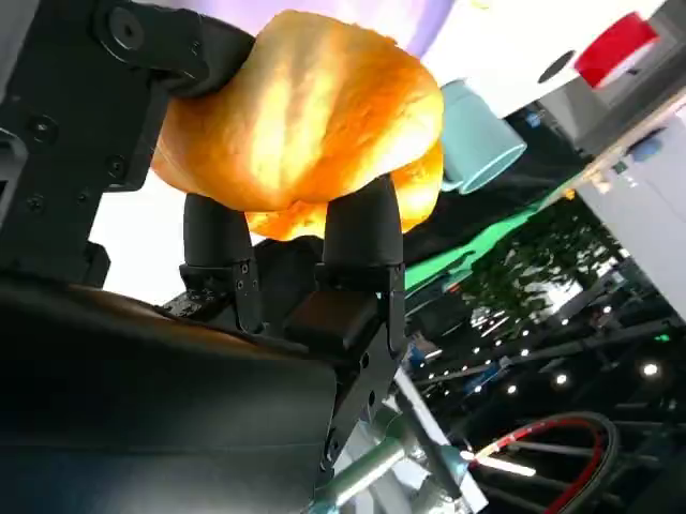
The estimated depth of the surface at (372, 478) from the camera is 116 cm.
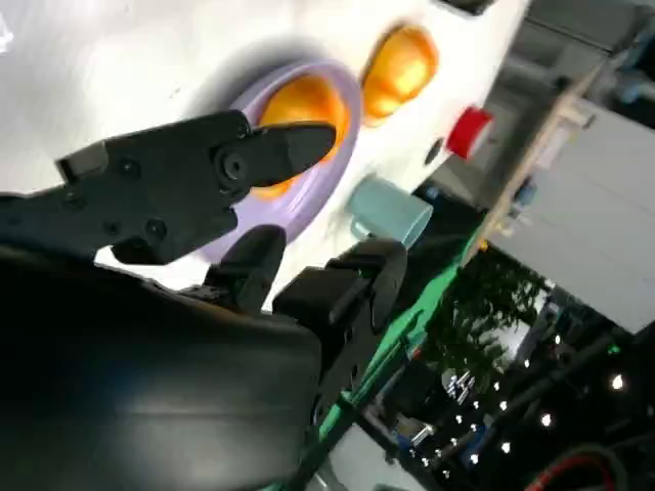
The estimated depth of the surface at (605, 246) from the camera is 229 cm.
